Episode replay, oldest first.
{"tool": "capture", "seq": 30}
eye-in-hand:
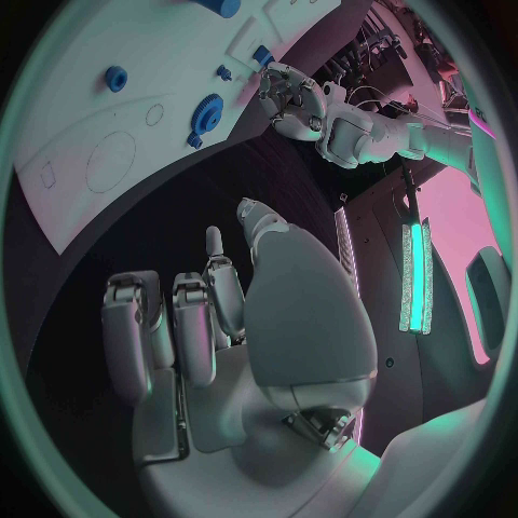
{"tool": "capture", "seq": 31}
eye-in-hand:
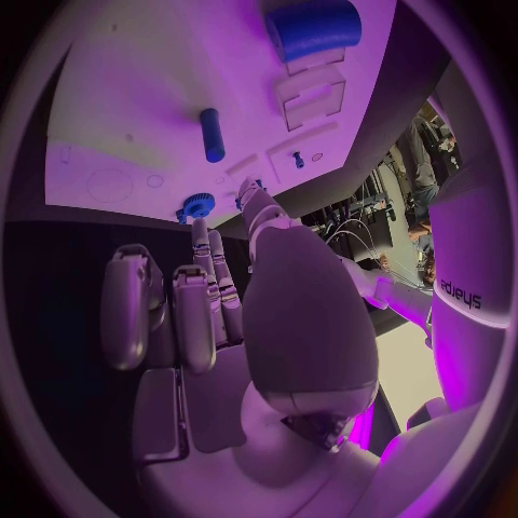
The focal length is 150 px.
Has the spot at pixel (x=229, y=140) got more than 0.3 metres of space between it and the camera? No
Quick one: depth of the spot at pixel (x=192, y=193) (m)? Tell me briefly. About 0.225 metres from the camera.
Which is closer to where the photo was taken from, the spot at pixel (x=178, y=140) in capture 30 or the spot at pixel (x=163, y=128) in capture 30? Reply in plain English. The spot at pixel (x=163, y=128) in capture 30, by the look of it.
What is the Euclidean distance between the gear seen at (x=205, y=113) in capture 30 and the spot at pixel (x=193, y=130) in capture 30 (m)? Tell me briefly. About 0.037 metres apart.
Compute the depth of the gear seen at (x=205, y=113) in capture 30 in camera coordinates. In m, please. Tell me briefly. 0.173 metres.
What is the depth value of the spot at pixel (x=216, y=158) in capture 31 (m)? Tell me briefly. Looks like 0.102 metres.
